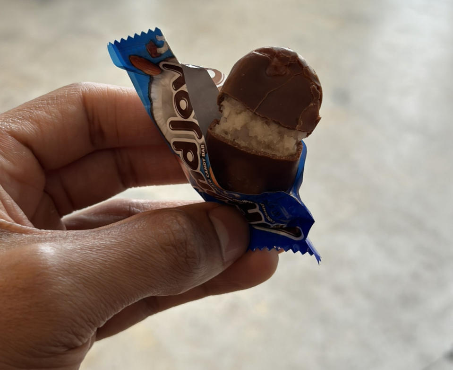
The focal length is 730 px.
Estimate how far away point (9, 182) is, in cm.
24.3
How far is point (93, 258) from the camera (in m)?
0.20
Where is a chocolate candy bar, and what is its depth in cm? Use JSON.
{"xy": [263, 121], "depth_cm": 20.8}
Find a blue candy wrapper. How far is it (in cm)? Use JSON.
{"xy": [187, 141], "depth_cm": 21.9}
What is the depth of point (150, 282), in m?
0.21
